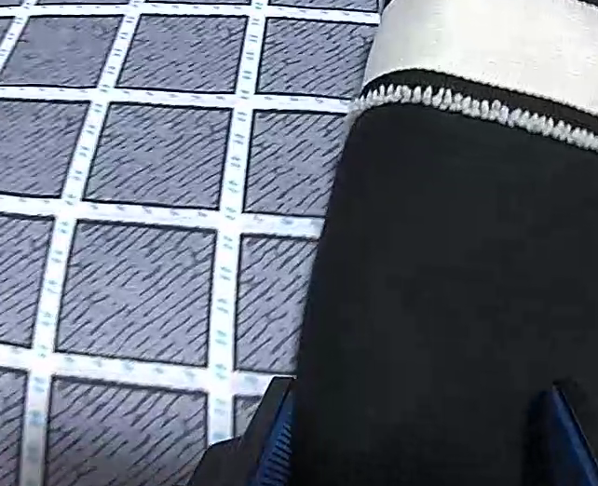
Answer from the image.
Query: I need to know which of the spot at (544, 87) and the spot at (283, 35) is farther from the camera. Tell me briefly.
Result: The spot at (283, 35), by depth.
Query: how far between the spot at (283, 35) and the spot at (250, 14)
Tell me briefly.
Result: That's roughly 1.5 centimeters.
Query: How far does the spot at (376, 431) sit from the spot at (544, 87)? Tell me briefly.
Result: Roughly 8.9 centimeters.
